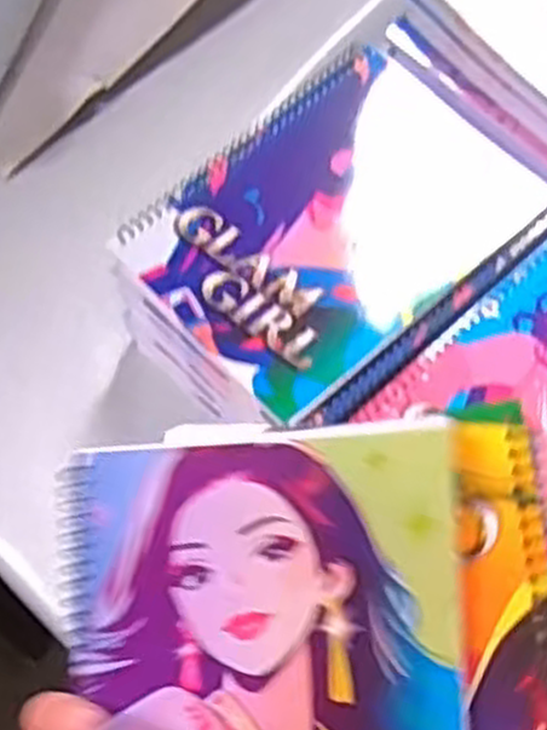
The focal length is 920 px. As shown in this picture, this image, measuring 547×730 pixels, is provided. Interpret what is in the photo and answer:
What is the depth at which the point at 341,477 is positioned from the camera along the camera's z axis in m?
0.337

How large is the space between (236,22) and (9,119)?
6.83 inches

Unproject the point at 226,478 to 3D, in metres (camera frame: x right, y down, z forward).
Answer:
(-0.018, 0.045, 0.349)

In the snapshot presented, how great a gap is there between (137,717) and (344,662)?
82mm

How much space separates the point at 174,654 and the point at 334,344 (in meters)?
0.204

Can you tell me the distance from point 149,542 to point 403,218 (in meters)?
0.258

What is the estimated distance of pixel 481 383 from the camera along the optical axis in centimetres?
47.6

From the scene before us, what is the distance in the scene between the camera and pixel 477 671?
12.28 inches

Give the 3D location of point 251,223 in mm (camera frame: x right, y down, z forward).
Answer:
(-13, -72, 522)

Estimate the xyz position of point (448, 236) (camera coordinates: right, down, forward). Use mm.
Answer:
(93, -64, 520)

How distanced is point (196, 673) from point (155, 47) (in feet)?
1.537

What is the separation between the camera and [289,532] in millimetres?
338

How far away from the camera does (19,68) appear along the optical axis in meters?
0.663

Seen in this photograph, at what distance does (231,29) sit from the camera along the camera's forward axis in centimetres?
69.4

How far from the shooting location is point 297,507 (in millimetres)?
339

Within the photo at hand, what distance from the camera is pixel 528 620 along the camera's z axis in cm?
31.2

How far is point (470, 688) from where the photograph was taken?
0.310 meters
